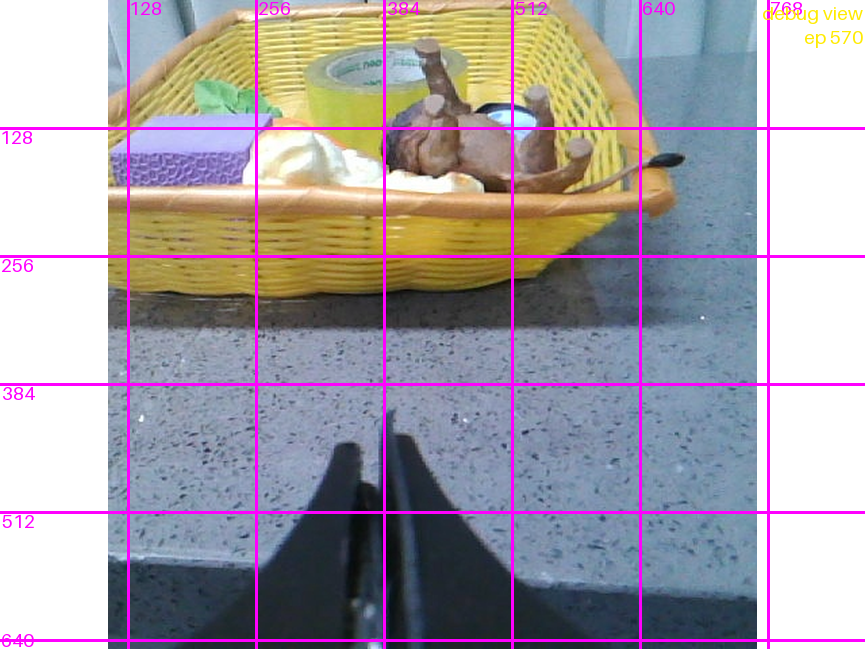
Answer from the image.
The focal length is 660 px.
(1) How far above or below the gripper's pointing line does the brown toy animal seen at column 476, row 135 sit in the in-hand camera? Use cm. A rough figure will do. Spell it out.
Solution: Four centimetres up
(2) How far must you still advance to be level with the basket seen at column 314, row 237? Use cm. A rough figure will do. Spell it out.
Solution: Fifteen centimetres
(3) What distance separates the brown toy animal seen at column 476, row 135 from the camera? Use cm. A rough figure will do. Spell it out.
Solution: Twenty-eight centimetres
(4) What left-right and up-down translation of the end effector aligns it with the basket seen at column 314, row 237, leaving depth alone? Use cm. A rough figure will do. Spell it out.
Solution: Two centimetres to the left, one centimetre up
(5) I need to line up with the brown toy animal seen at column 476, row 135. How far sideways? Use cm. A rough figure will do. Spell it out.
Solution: Four centimetres to the right
